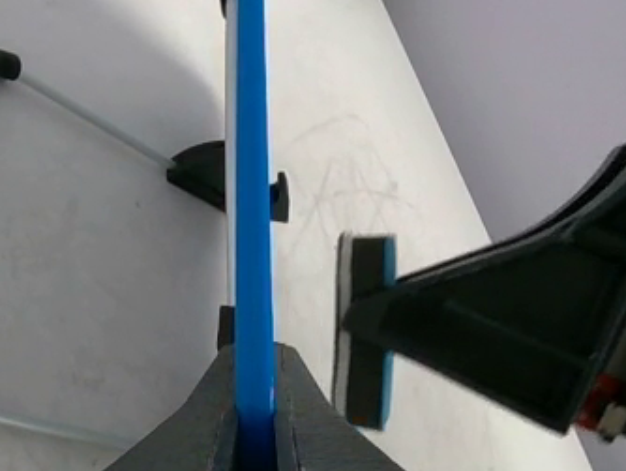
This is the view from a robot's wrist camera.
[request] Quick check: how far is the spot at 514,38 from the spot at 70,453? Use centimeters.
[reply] They're about 69.1 centimeters apart.
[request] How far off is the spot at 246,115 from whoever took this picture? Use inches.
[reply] Roughly 5.5 inches.
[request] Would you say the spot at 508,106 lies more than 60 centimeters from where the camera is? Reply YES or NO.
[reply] YES
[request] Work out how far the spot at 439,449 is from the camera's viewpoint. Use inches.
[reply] It's roughly 19.0 inches from the lens.
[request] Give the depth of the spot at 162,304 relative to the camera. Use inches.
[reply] It's roughly 12.9 inches from the lens.
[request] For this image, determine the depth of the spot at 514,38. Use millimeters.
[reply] It's 808 millimeters away.
